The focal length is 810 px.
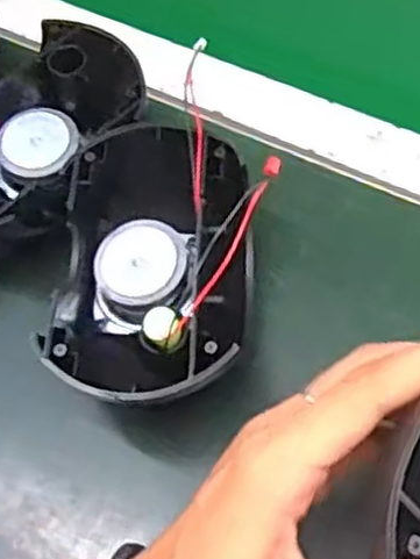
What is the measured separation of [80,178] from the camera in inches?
15.69

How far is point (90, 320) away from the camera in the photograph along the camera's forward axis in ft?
1.370

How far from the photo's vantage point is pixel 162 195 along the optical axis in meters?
0.419

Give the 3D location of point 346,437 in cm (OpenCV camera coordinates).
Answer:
(4.5, 5.0, 27.8)

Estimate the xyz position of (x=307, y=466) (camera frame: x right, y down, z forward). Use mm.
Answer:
(32, 59, 279)

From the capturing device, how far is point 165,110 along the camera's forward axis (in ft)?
1.432

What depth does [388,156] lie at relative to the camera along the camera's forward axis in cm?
45.9

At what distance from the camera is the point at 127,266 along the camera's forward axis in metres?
0.395

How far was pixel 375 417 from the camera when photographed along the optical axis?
0.909 ft

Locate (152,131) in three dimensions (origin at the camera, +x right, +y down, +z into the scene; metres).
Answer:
(-0.029, -0.075, 0.407)

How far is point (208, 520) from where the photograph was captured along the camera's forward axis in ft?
0.956

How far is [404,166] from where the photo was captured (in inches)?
17.96
